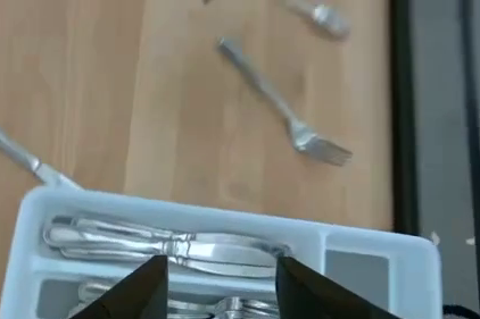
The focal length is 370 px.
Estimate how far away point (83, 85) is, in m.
0.36
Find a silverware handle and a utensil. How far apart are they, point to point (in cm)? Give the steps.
Silverware handle: pixel (229, 49), depth ≈ 39.9 cm
Utensil: pixel (325, 151), depth ≈ 40.5 cm
Gap in the image plane ≈ 15.4 cm
Depth gap = 40.5 - 39.9 = 0.6 cm
Straight-line distance = √(gap in the image plane² + depth gap²) = √(15.4² + 0.6²) = 15.4 cm
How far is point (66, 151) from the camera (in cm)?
34.6
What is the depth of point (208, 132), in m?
0.38
